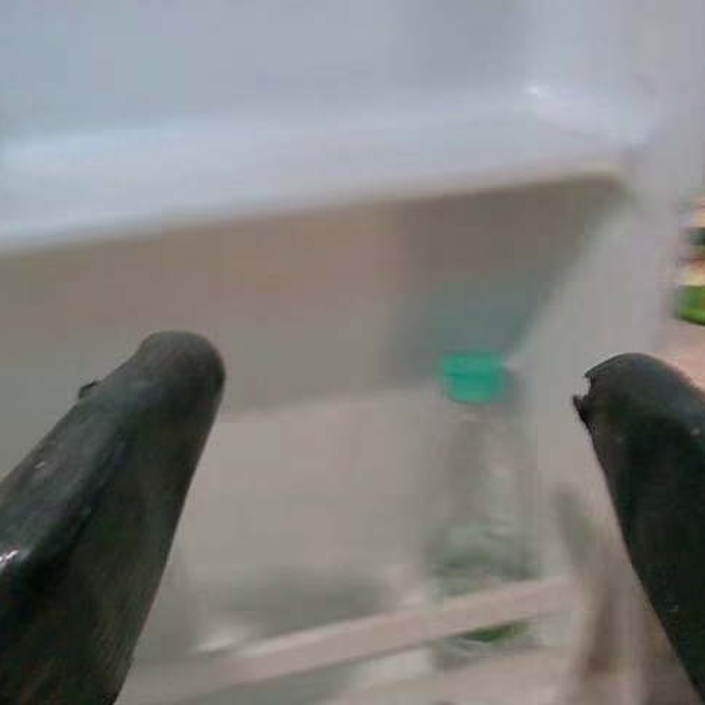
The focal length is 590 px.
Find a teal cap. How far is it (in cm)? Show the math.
Pixel: (472, 375)
Edges: (444, 378), (504, 378)
Span in pixels = 504 - 444 = 60 px
Actual span ≈ 2.7 cm
Depth = focal length · actual span / span in pixels = 590 · 2.7 / 60 = 26.6 cm
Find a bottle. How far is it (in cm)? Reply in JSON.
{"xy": [482, 542], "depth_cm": 30.2}
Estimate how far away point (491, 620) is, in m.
0.302
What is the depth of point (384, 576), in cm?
33.8
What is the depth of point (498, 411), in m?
0.275
